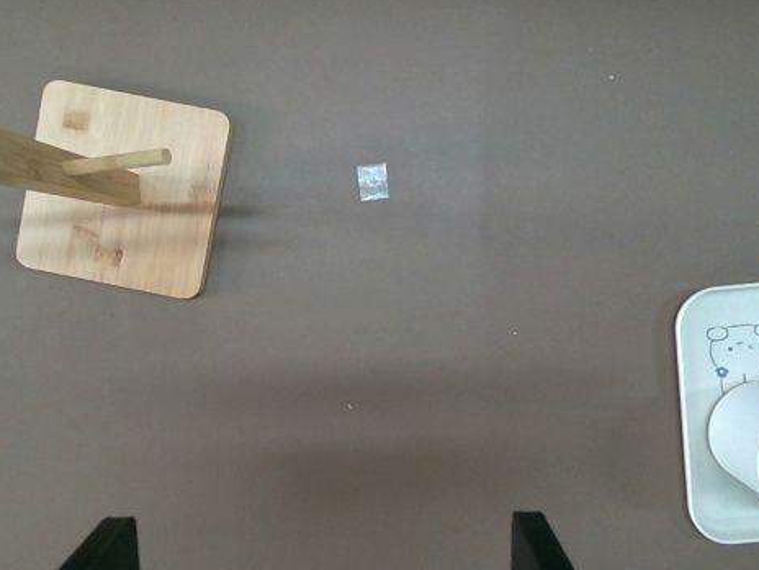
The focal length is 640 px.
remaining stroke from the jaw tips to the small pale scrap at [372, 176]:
37.8 centimetres.
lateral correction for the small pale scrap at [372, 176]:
Right.
